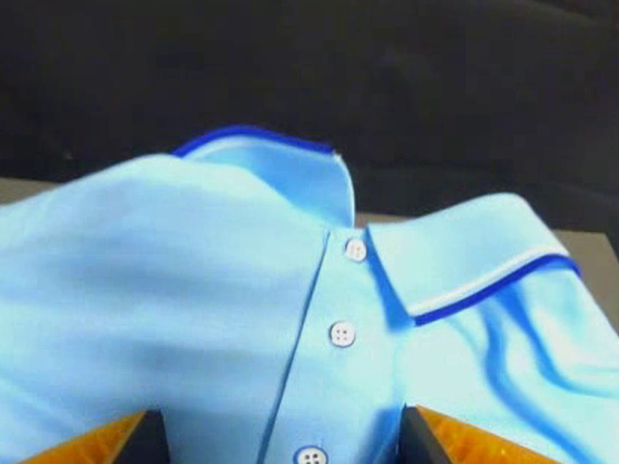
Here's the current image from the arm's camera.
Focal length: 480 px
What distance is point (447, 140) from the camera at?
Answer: around 72.8 cm
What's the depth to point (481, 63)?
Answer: around 61.7 cm
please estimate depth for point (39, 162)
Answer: around 73.2 cm
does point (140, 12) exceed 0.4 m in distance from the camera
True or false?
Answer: true
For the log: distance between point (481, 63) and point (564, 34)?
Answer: around 14.6 cm
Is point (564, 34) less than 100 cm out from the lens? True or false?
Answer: true
